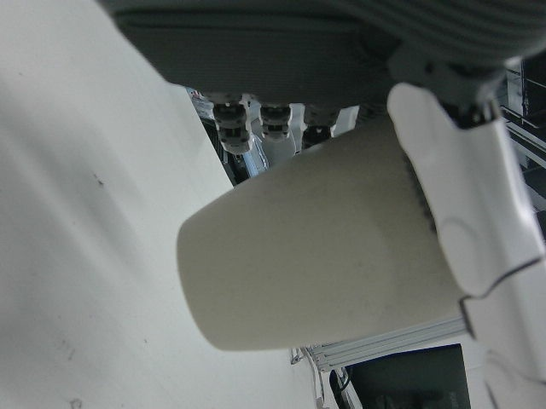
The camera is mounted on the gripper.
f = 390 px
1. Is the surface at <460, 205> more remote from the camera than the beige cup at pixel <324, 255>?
no
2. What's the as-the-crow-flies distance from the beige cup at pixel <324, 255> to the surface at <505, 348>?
distance from the beige cup at pixel <324, 255> to the surface at <505, 348> is roughly 4.7 centimetres
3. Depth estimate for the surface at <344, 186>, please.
The camera sees the surface at <344, 186> at a depth of 10.9 centimetres.
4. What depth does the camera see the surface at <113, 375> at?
Relative to the camera, the surface at <113, 375> sits at a depth of 22.0 centimetres.
